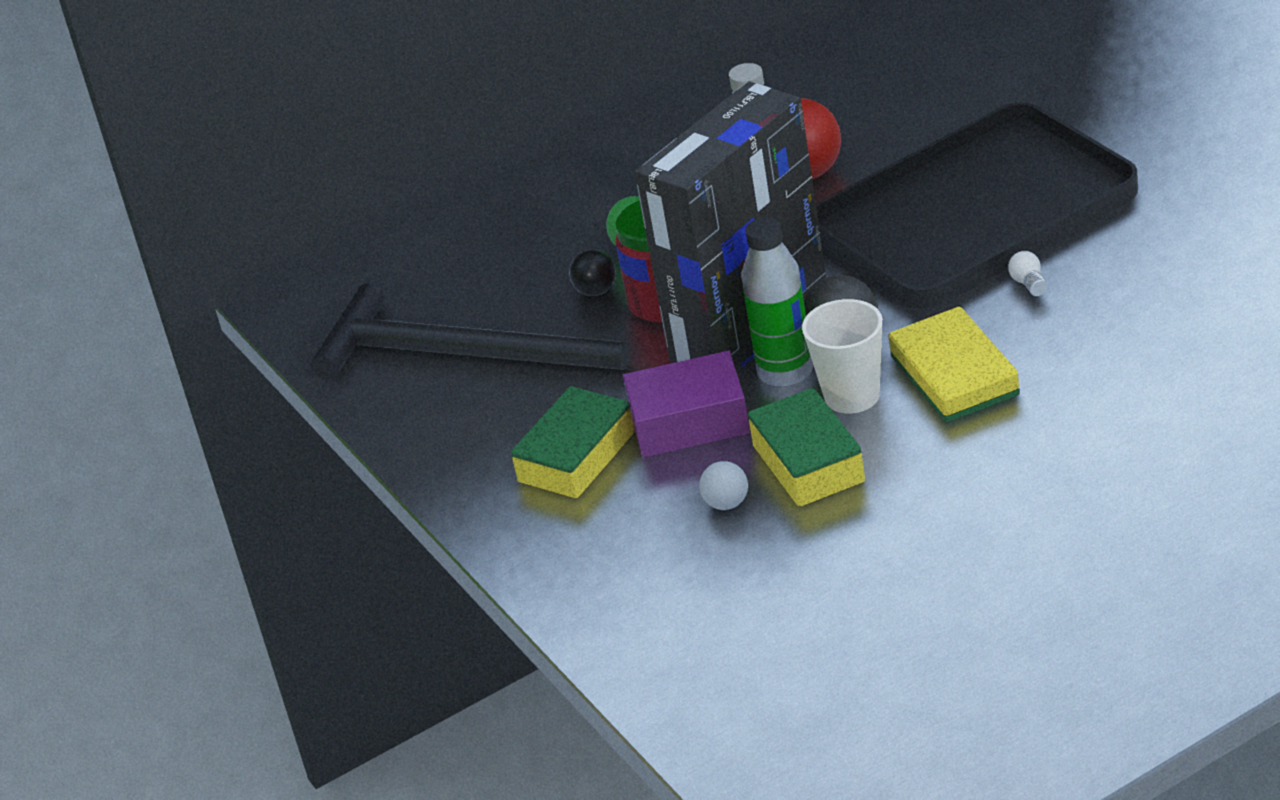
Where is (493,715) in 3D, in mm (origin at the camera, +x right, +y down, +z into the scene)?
(-170, 365, 3367)

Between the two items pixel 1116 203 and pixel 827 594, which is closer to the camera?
pixel 827 594

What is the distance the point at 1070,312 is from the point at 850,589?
1.267ft

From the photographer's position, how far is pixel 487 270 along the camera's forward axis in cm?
271.9

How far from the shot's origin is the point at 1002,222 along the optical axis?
2.648m

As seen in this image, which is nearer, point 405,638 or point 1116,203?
point 1116,203

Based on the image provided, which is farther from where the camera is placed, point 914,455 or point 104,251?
point 104,251

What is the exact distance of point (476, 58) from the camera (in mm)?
2951

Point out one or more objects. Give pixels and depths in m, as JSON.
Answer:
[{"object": "hammer", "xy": [454, 340], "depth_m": 2.605}, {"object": "ball", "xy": [723, 485], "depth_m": 2.373}]

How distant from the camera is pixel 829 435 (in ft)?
7.858

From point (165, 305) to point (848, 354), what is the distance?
2.626 feet

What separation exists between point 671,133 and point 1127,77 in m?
0.445

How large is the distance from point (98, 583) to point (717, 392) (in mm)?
1438

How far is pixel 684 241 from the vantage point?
2442 mm

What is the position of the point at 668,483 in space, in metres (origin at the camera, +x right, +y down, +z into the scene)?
(0.024, 0.070, 2.437)

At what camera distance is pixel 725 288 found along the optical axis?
2486mm

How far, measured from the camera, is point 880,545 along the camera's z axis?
233.6 cm

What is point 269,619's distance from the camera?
10.364 feet
